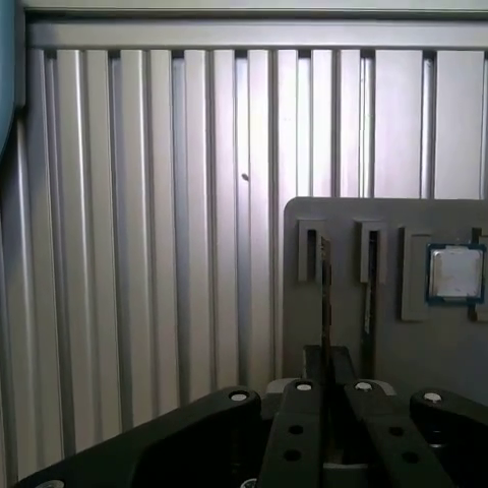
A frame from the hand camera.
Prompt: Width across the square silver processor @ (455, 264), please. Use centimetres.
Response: 3.3cm

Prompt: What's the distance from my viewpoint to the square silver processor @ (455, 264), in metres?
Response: 0.241m

